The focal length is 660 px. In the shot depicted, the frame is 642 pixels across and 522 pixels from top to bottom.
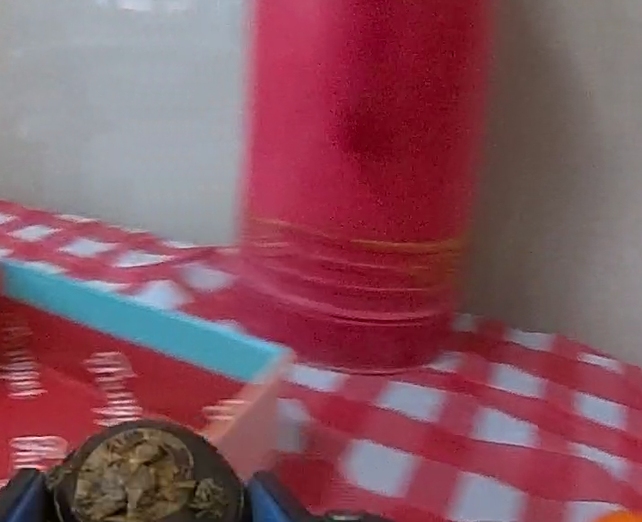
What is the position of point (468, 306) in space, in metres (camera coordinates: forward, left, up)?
(0.492, -0.112, -0.032)

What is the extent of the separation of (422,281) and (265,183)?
10.2 centimetres

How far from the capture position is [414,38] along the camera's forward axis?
313 millimetres

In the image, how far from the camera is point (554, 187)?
451 mm

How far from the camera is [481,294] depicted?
1.603 feet

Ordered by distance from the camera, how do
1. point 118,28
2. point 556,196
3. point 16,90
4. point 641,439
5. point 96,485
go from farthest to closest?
point 16,90, point 118,28, point 556,196, point 641,439, point 96,485

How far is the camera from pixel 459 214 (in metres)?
0.376

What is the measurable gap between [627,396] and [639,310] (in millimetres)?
85

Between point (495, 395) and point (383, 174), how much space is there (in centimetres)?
13.9

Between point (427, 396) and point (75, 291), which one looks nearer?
point (75, 291)

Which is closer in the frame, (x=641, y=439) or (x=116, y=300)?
(x=116, y=300)

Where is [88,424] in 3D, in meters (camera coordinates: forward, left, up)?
(0.289, 0.106, -0.076)

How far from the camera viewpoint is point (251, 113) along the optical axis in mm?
375

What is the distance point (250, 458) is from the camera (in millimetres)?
255

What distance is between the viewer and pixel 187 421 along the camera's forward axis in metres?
0.298

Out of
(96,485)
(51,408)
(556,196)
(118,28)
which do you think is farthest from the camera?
(118,28)

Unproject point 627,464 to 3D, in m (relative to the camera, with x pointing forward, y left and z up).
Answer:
(0.321, -0.170, -0.100)

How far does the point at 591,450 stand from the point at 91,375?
267mm

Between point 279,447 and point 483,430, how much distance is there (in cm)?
11.1

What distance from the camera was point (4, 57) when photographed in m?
0.582

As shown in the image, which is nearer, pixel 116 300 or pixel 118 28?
pixel 116 300

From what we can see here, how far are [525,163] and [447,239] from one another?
0.405 feet

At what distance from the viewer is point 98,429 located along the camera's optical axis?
28.8 centimetres
